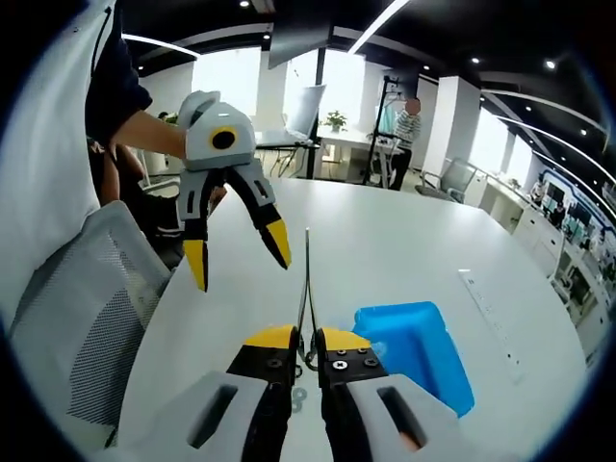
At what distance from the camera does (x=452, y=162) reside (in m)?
1.912

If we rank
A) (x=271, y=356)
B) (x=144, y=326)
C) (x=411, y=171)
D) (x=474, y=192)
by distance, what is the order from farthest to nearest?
(x=411, y=171)
(x=474, y=192)
(x=144, y=326)
(x=271, y=356)

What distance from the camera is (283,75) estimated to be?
10.267 feet

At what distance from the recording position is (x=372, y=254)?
394mm

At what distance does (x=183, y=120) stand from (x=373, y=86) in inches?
176.33

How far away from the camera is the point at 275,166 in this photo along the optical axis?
3.388 metres

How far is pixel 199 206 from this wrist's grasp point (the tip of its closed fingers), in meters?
0.156

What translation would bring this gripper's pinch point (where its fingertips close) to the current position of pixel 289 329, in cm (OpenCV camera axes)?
(-1.5, -1.1, -2.5)

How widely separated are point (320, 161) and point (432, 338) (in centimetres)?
270.6

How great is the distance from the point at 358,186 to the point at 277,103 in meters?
3.821

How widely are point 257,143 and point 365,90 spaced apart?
3.897 metres

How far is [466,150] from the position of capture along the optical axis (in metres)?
3.039

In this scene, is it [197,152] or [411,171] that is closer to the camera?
[197,152]

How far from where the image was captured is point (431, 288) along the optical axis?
325 millimetres

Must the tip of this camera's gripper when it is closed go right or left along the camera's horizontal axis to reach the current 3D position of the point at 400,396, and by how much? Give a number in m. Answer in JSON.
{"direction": "right", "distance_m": 0.025}

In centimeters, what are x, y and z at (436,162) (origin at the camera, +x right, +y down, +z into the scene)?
(258.0, -149.1, 335.0)

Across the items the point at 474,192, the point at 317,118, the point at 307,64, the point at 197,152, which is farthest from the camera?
the point at 307,64

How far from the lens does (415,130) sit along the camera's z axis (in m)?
2.098

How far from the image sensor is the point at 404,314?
0.765 feet

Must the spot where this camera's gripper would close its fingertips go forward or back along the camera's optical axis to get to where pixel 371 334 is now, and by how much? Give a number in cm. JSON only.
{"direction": "forward", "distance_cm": 11.5}

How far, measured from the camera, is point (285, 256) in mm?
209

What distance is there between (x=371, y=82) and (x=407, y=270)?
172.54 inches

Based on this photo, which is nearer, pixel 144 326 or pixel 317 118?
pixel 144 326

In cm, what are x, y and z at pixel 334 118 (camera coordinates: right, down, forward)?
(37.9, -175.6, 268.7)

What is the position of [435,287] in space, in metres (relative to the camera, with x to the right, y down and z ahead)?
(0.241, 0.099, 0.326)

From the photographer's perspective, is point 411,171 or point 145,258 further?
point 411,171

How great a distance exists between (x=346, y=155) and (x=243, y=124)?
295.5cm
